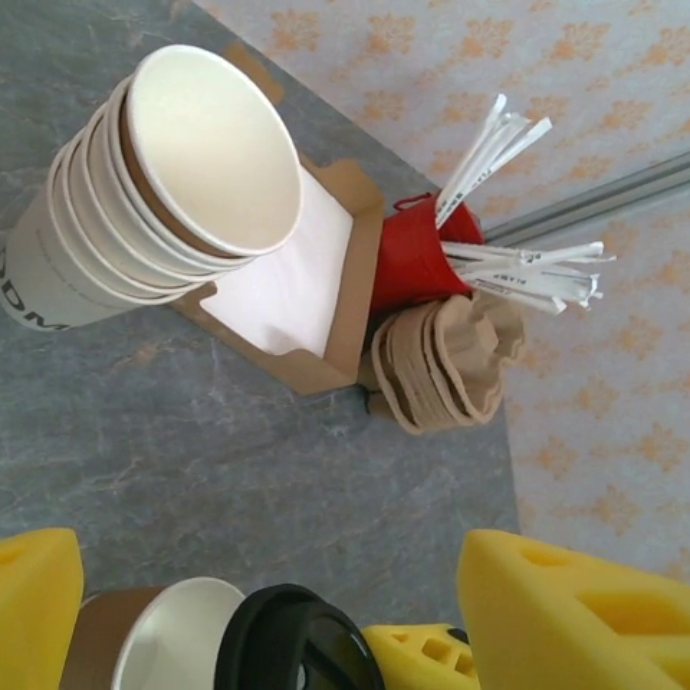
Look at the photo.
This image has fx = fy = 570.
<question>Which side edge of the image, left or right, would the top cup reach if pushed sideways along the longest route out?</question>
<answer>right</answer>
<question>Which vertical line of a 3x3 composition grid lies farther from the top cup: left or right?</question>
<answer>right</answer>
